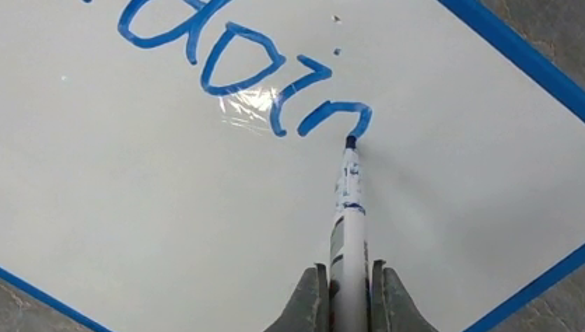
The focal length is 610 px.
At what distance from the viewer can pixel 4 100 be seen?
218mm

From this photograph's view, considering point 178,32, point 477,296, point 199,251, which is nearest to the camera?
point 178,32

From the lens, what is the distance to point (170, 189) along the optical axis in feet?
0.721

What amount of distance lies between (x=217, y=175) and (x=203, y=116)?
0.022 meters

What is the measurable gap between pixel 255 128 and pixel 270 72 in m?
0.021

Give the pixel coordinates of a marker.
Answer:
[347,224]

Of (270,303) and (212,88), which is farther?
(270,303)

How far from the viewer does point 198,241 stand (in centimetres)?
23.0

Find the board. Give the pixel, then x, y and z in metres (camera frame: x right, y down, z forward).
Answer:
(122, 195), at (-0.061, 0.011, 0.228)

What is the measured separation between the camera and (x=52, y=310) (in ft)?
0.976

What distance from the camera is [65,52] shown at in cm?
20.1

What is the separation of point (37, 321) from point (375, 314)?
9.39 inches

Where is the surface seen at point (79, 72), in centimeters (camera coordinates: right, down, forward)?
(-6.7, -2.9, 20.3)

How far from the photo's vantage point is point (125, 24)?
189mm

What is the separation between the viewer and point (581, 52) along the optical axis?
0.337 metres

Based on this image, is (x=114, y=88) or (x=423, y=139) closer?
(x=423, y=139)

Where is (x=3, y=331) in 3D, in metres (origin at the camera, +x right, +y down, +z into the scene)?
(-0.134, 0.078, 0.294)

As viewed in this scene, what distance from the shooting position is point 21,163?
0.764ft

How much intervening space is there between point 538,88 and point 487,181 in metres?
0.033
